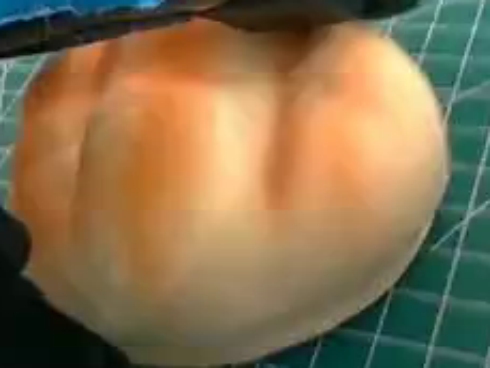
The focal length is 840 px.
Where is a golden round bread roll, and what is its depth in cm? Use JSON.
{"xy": [223, 185], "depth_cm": 12.0}
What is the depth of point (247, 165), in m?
0.122
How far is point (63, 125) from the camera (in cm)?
13.4
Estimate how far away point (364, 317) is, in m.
0.145
